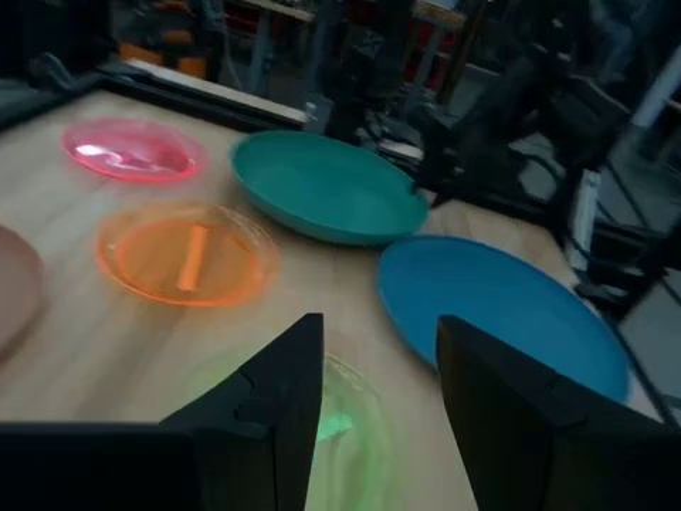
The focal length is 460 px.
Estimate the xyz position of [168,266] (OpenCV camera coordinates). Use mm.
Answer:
(-152, 9, 406)

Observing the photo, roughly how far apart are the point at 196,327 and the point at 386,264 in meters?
0.209

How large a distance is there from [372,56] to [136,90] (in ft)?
1.169

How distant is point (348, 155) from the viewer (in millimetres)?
658

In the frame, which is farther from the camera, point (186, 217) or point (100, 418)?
point (186, 217)

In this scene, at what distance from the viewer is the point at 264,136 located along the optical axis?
1.985 ft

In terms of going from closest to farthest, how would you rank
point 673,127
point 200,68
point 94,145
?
point 94,145 → point 200,68 → point 673,127

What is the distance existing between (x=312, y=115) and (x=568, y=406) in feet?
2.395

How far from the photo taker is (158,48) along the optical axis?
8.191 feet

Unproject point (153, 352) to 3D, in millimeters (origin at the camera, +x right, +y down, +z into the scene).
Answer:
(-133, 69, 327)

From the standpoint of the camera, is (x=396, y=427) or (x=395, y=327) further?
(x=395, y=327)

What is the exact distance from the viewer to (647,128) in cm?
450.7

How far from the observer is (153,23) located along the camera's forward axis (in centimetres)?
256.6

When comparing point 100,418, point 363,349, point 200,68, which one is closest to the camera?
point 100,418

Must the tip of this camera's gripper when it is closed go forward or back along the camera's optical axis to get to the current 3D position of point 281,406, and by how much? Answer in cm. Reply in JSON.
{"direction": "back", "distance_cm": 4.6}

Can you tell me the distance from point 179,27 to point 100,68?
7.326ft

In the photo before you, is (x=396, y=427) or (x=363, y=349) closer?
(x=396, y=427)

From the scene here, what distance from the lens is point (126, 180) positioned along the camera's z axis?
0.499 meters

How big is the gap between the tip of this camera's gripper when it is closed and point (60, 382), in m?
0.266

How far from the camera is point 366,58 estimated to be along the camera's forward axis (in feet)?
2.025

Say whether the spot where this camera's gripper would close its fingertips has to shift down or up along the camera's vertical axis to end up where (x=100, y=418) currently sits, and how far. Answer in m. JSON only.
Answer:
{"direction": "down", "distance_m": 0.078}

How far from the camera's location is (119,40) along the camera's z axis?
2.609 m

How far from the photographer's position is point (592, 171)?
0.694 meters

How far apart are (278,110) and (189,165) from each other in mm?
299

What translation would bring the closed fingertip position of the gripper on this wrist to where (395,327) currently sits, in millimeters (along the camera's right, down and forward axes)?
(38, 45, 306)

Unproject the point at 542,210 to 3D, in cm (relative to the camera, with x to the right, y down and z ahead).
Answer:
(33.2, -7.3, 75.1)

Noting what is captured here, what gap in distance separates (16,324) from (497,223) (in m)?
0.614
